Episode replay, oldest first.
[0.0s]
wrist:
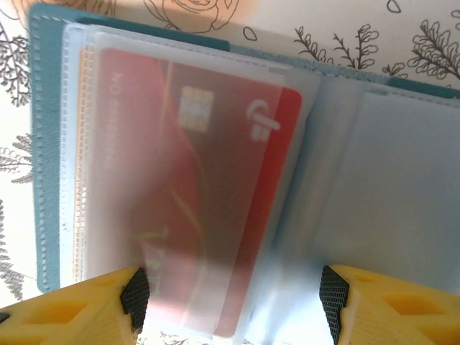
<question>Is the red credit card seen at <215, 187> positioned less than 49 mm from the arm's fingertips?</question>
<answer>Yes</answer>
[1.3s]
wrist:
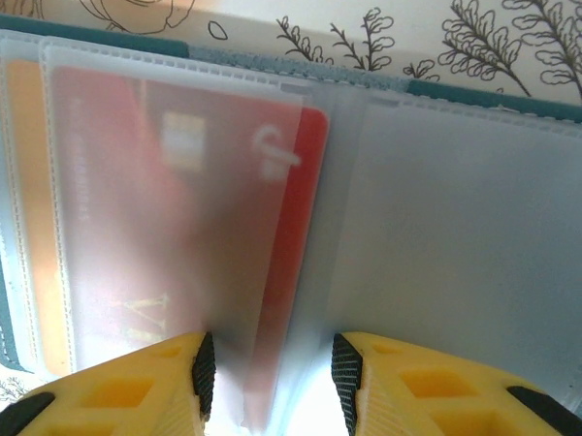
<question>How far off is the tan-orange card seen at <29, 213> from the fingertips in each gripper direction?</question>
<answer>Left by 59 mm; up by 32 mm; forward by 10 mm</answer>
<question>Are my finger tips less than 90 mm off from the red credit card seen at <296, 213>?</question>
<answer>Yes</answer>
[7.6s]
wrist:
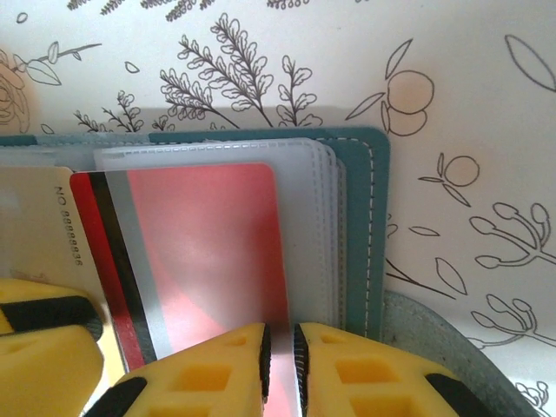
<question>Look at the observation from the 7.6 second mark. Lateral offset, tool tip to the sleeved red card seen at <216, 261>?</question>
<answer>Left by 17 mm</answer>
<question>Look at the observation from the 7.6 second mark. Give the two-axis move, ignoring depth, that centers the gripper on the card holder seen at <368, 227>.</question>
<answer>Right by 19 mm; up by 35 mm</answer>
